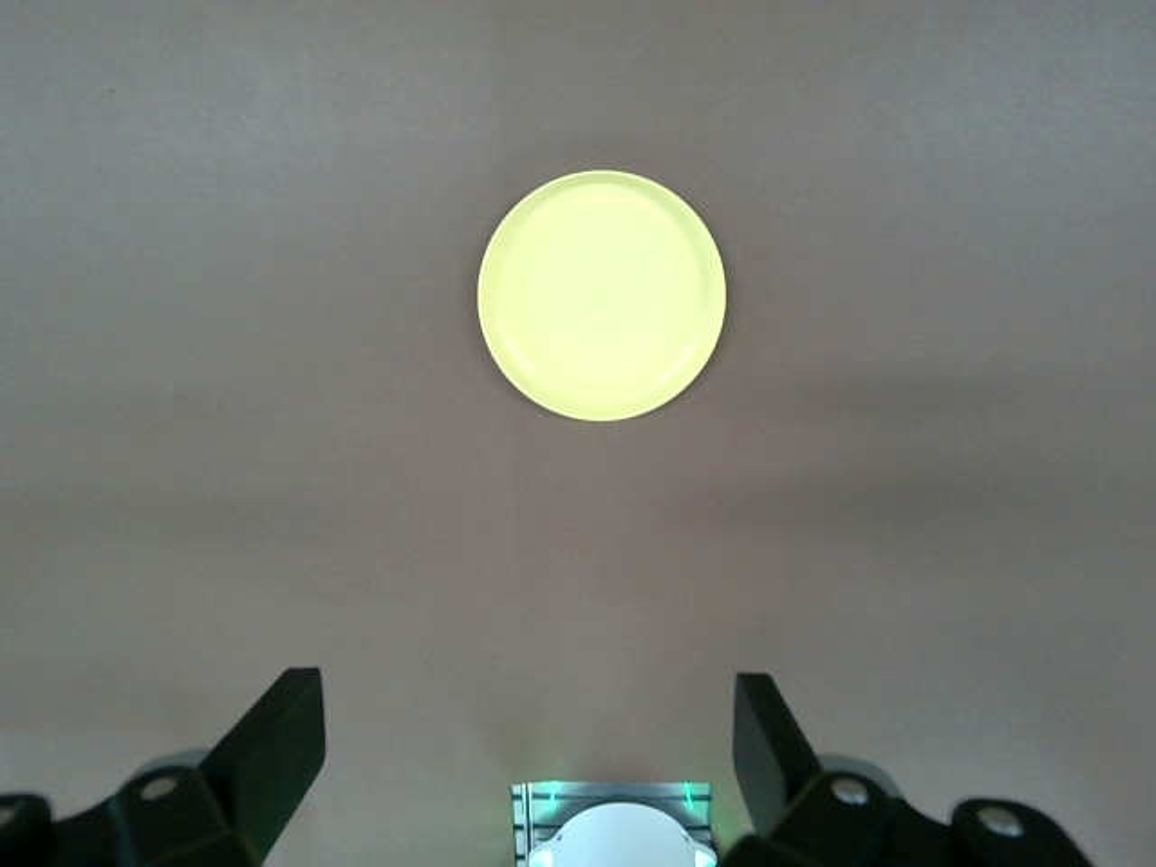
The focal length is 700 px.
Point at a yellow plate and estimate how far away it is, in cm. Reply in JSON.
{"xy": [600, 280], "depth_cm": 52.6}
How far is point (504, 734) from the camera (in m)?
0.64
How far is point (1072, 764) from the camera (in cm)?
63.1
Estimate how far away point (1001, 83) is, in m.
0.48
